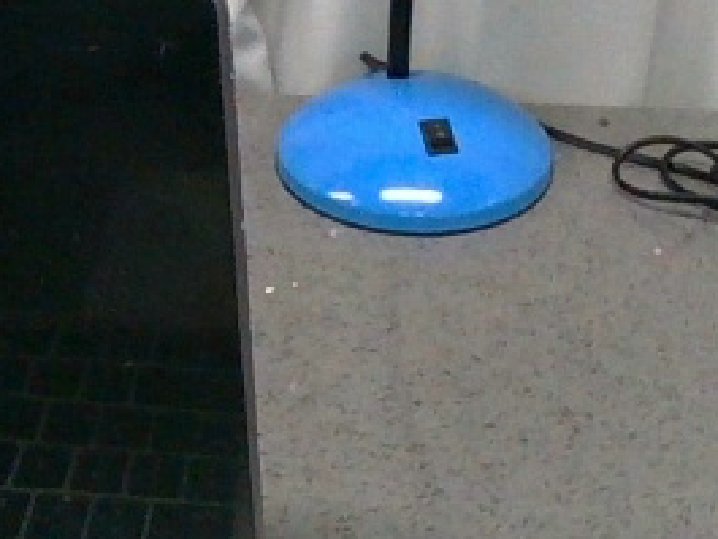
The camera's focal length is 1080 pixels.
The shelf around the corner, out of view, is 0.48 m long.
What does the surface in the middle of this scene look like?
It is a grey, speckled surface with a pale curtain behind it.
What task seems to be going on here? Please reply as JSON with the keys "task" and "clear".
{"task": null, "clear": false}
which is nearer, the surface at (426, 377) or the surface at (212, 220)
surface at (212, 220)
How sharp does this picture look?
Somewhat soft and grainy
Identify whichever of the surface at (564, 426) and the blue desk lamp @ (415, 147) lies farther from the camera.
blue desk lamp @ (415, 147)
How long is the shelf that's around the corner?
0.48 m
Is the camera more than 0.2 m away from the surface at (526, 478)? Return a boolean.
true
